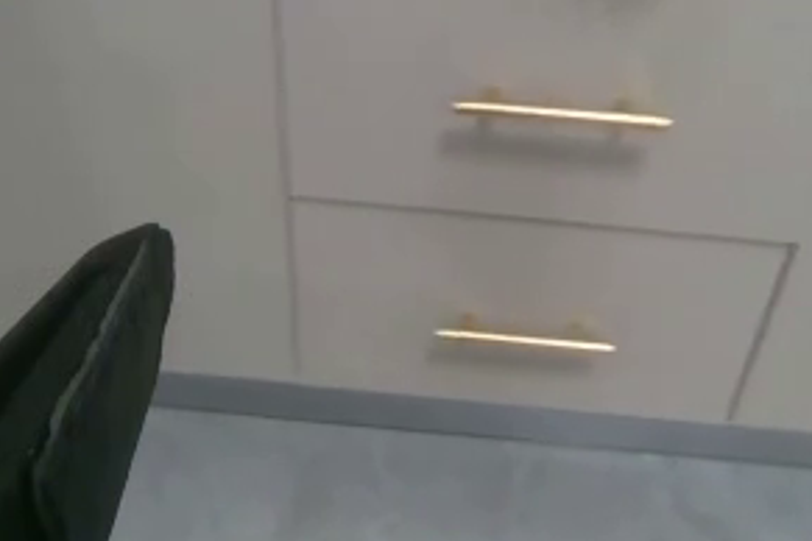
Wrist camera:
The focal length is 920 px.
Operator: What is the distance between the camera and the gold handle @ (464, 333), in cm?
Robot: Roughly 83.9 cm.
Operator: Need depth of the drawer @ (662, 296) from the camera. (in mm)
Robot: Maybe 806 mm.
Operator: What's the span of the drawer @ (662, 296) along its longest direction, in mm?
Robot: Looks like 415 mm.
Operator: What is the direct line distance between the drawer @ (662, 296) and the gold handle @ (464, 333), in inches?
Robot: About 7.1 in.
